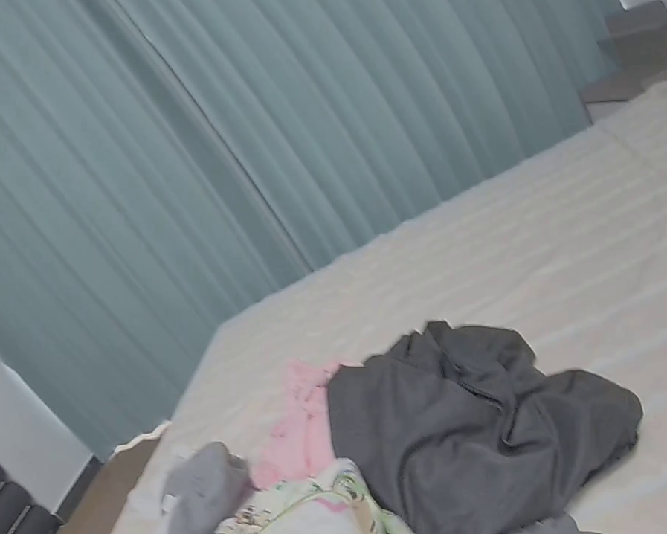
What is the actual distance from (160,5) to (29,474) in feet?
7.245

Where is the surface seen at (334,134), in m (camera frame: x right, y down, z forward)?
(0.016, -0.483, 1.426)

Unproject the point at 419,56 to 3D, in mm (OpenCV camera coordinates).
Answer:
(327, -758, 1365)

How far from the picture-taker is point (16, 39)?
1.187 m

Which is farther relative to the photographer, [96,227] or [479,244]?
[96,227]

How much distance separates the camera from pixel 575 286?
0.517 meters

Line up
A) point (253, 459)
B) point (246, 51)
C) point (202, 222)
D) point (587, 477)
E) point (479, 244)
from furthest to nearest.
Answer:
point (202, 222)
point (246, 51)
point (479, 244)
point (253, 459)
point (587, 477)

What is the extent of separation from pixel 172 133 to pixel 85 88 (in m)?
0.422

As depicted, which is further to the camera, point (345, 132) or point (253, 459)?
point (345, 132)

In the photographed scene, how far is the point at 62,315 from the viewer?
1.567 meters

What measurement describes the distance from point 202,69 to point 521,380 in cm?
141.3

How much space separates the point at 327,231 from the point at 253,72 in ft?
2.114

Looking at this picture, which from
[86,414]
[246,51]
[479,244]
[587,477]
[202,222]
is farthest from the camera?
[86,414]

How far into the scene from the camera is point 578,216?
2.227ft

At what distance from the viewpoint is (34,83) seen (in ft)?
4.127

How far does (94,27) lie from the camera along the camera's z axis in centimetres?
121.8

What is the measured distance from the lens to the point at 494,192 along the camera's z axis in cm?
102.3

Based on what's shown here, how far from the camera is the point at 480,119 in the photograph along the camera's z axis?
1.437 m

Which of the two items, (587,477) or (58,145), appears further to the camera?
(58,145)

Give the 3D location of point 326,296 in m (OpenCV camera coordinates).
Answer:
(-0.015, 0.073, 0.989)

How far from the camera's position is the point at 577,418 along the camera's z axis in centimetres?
26.6

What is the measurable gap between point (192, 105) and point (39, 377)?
158.9 centimetres

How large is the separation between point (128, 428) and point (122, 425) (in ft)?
0.126
